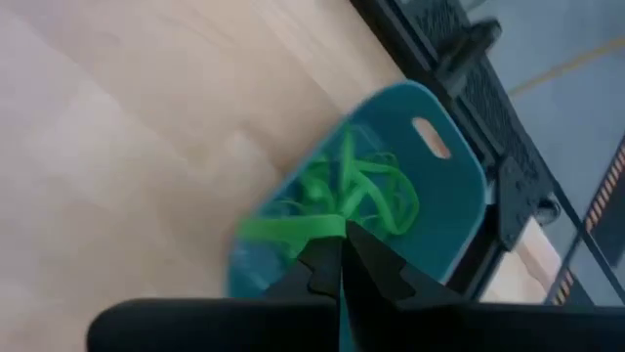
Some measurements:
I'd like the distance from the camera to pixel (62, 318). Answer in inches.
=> 6.1 in
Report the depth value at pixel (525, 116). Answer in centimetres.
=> 171.5 cm
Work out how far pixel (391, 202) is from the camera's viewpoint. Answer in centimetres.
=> 22.9 cm
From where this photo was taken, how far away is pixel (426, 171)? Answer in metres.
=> 0.223 m
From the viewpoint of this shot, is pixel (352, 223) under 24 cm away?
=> Yes
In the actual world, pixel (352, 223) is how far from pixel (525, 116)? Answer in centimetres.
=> 200.2 cm
